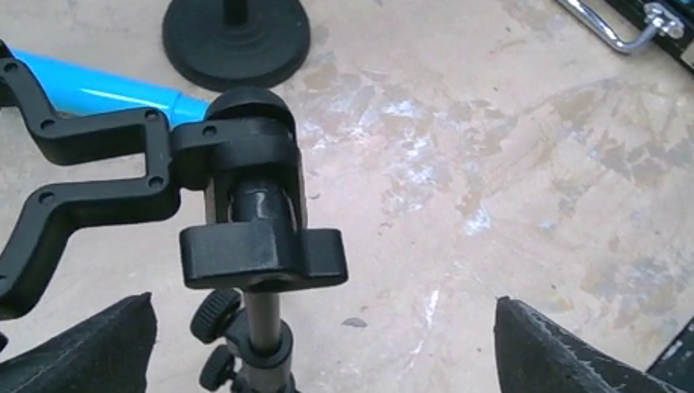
The spot at (x=350, y=325) appears at a camera distance of 0.40 metres.
The z-distance from the camera to the spot at (x=635, y=35) is 0.54 metres.
The depth of the spot at (x=581, y=301) is 0.42 metres.
